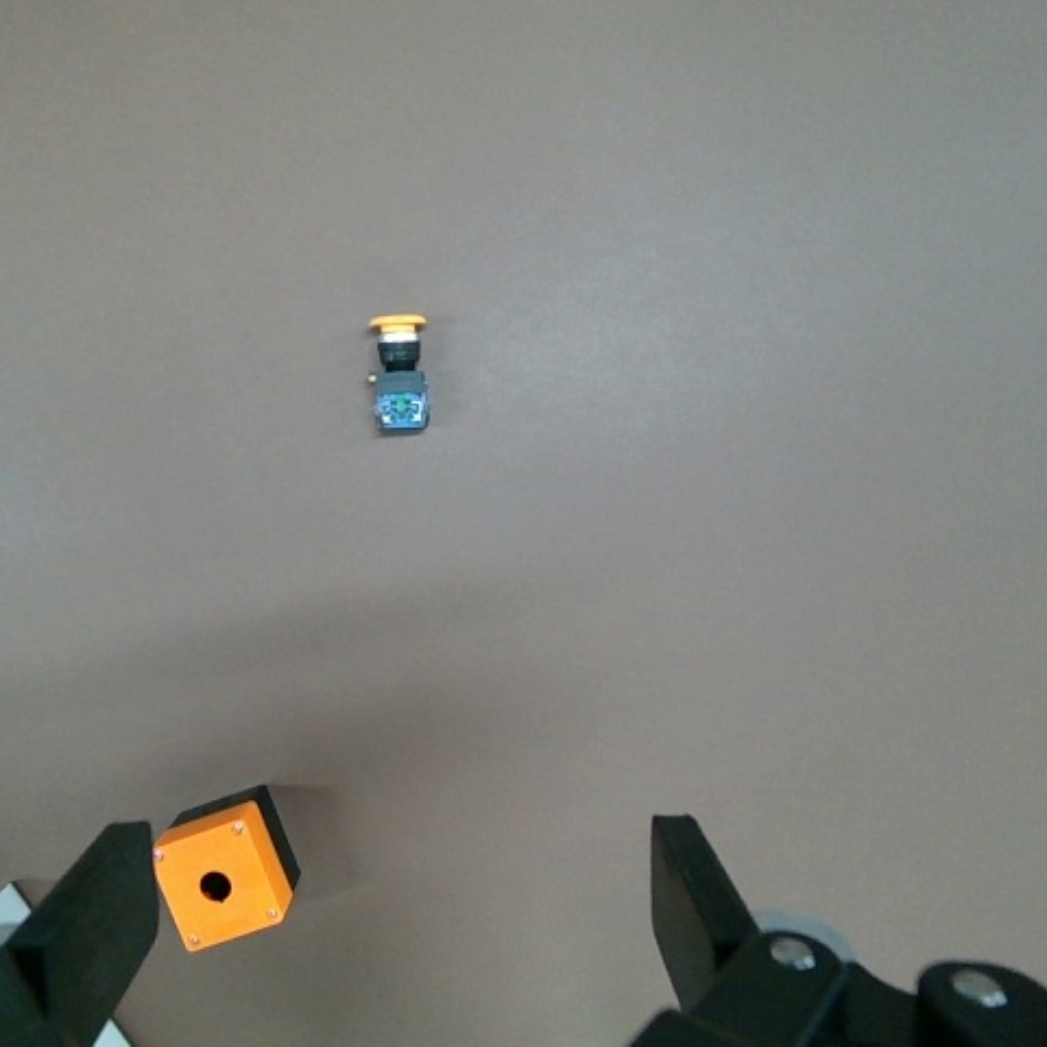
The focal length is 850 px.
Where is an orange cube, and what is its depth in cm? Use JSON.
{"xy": [225, 871], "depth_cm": 56.9}
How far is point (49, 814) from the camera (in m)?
0.64
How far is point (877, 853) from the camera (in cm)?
62.1
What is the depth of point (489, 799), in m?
0.62
